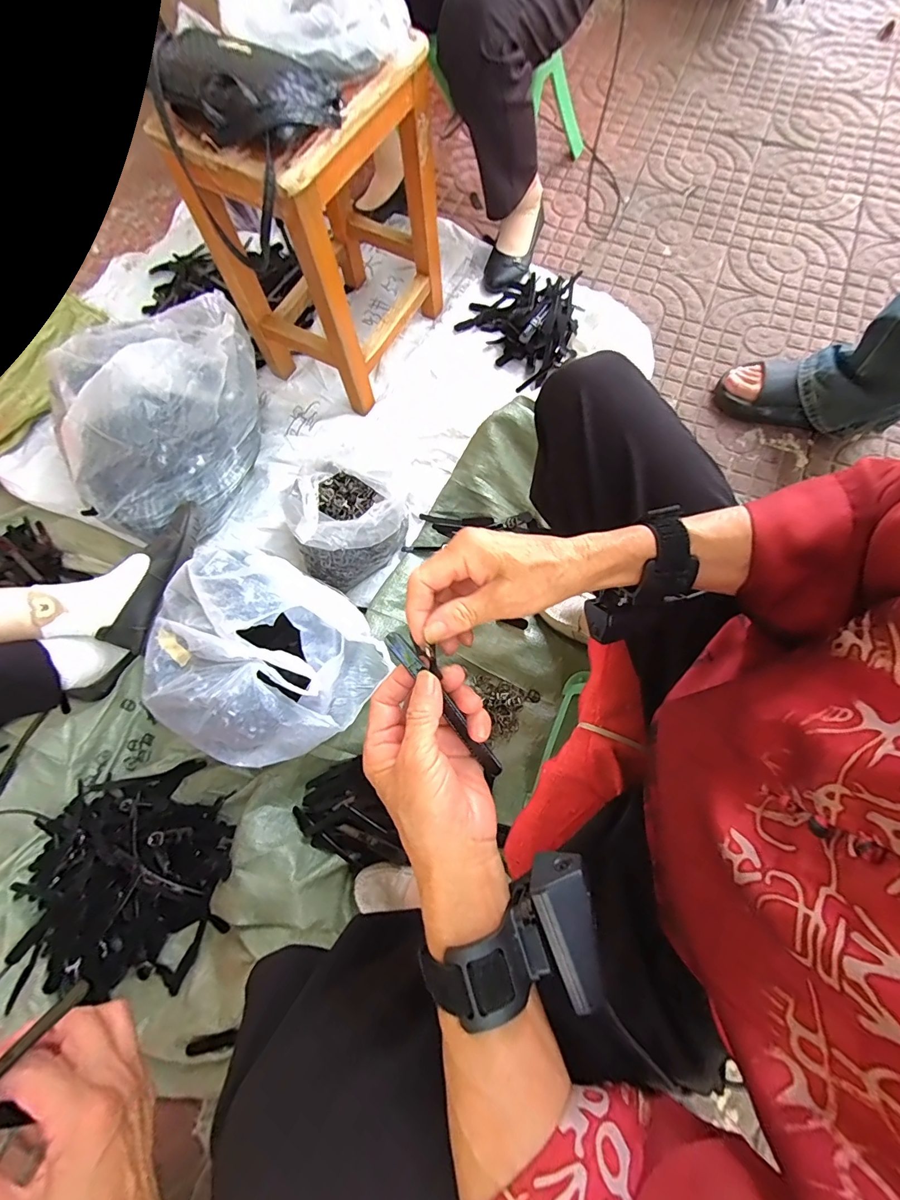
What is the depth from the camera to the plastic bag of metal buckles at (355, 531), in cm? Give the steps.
Edge pixels: (294, 481), (386, 565)
Real size parallel to the image plane ≈ 20.1 cm
Size in the image = √((386 - 294)² + (565 - 481)²) = 125 px
Focal length ≈ 440 px
Distance = focal length · real size / size in the image = 440 · 20.1 / 125 = 70.8 cm
